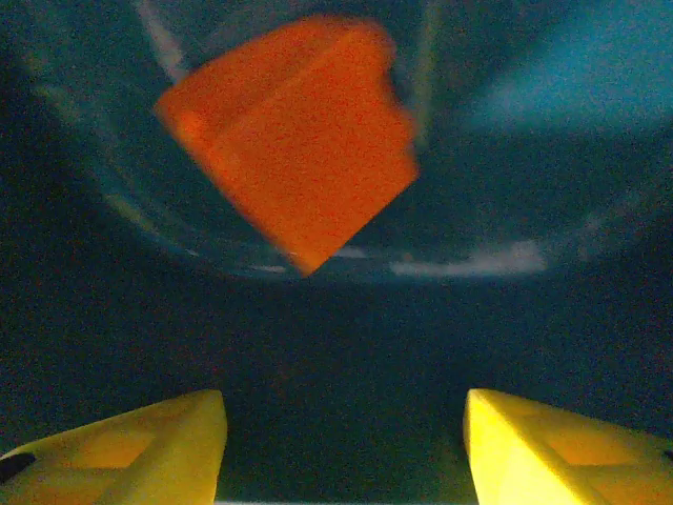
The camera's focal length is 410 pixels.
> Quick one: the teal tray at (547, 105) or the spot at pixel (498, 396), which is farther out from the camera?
teal tray at (547, 105)
